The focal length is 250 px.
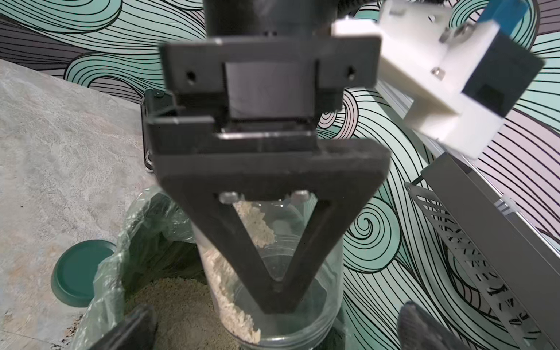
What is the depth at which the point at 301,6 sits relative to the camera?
0.083 m

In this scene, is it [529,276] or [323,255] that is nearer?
[323,255]

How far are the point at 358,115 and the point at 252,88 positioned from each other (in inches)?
22.84

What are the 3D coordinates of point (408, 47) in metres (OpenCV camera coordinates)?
(0.054, -0.050, 0.106)

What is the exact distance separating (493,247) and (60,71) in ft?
2.680

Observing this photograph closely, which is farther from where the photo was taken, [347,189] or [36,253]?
[36,253]

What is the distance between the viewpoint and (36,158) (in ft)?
1.259

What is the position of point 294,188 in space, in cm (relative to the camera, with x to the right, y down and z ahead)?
(0.4, 0.4, 7.1)

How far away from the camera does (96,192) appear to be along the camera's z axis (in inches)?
16.11

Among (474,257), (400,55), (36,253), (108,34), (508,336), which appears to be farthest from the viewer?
(108,34)

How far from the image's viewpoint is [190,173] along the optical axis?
66 mm

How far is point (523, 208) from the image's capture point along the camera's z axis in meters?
0.348

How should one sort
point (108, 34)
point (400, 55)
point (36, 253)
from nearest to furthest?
point (400, 55) → point (36, 253) → point (108, 34)

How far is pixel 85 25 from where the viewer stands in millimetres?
499

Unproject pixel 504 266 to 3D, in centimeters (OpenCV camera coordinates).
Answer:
(20.6, 7.9, 23.3)

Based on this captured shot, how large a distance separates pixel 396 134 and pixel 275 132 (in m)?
0.521

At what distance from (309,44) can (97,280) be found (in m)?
0.161

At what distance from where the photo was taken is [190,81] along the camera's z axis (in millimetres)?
70

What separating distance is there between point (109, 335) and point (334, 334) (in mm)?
189

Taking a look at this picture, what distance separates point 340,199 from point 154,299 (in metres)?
0.362

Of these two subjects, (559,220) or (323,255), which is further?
(559,220)

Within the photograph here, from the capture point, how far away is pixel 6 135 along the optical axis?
14.88 inches

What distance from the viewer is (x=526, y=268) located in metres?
0.222
